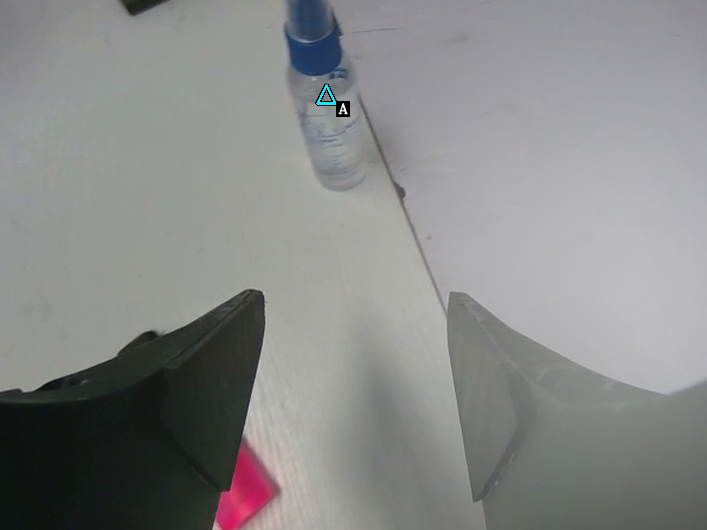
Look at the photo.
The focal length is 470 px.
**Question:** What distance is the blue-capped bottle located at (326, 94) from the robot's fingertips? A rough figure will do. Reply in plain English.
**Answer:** Distance from the fingertips to the blue-capped bottle located at (326, 94): 10cm.

